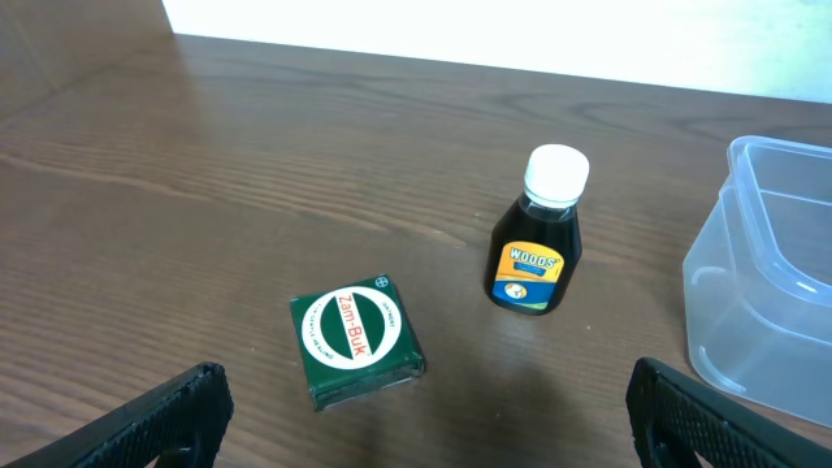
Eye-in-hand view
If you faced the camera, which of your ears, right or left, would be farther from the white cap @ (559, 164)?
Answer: right
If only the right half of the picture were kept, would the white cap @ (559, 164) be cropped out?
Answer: no
